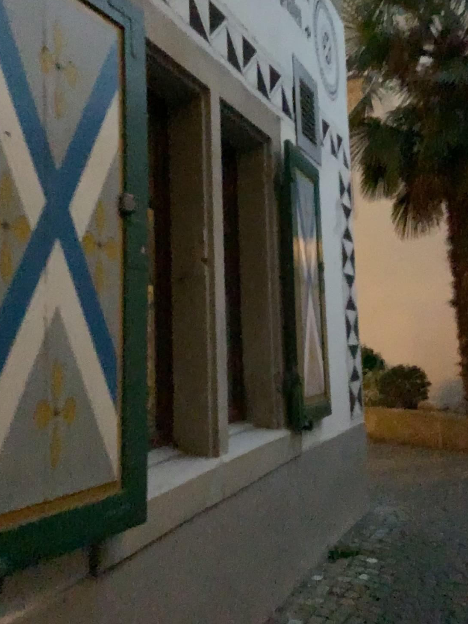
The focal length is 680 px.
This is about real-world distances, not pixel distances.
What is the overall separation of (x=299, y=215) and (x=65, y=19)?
96.3 inches

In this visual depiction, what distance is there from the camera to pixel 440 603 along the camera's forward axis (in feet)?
10.9

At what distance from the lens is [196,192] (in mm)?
2839

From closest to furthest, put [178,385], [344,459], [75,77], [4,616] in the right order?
[4,616] < [75,77] < [178,385] < [344,459]

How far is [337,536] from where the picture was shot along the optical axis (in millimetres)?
4176

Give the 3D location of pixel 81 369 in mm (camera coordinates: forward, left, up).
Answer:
(1734, 386, -145)

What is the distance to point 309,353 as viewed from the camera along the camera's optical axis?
13.0 feet

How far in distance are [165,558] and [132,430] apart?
62cm

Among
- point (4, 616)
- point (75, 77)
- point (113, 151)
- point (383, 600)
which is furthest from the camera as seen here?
point (383, 600)

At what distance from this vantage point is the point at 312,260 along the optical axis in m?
4.10

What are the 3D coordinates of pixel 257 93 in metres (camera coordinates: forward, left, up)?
(3.46, -0.12, 1.12)

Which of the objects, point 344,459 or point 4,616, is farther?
point 344,459

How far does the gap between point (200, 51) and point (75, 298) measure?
1.51 meters

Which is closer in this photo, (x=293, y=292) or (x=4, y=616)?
(x=4, y=616)

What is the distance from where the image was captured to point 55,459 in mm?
1637

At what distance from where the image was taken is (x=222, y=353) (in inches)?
113

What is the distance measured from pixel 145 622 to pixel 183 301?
3.96 feet

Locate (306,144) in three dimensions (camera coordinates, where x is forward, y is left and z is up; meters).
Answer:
(4.27, -0.45, 1.05)

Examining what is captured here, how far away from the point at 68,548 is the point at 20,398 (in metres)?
0.41

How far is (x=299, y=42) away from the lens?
426cm

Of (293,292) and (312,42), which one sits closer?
(293,292)

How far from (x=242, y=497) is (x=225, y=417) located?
0.41 m

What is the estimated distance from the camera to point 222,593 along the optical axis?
8.96 ft
